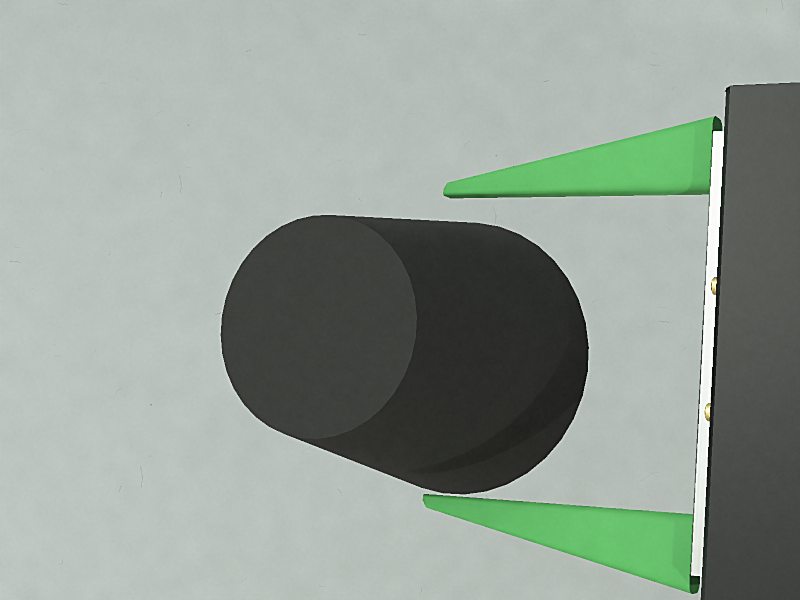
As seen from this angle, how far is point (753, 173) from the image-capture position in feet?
1.476

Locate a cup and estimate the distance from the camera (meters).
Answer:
(409, 346), 0.454 meters

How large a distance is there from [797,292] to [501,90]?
153.7cm

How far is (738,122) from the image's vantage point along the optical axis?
453 mm

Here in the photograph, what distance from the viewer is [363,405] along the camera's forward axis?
0.458m

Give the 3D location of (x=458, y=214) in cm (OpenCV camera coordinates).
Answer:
(6.5, -9.5, 186.8)

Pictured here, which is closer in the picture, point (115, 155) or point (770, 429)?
point (770, 429)

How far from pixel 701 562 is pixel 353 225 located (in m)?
0.131

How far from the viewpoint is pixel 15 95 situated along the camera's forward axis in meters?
1.885

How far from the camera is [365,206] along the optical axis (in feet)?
6.105

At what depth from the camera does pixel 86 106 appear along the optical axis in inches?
74.30

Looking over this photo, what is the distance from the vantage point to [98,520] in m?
1.650

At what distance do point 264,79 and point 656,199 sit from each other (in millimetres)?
467

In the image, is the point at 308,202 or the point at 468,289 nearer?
the point at 468,289

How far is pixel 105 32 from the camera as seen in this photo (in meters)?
1.940

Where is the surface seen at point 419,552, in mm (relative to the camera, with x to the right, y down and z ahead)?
(19, 250, 1669)

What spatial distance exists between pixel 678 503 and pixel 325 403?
4.296 ft

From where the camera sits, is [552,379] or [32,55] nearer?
[552,379]
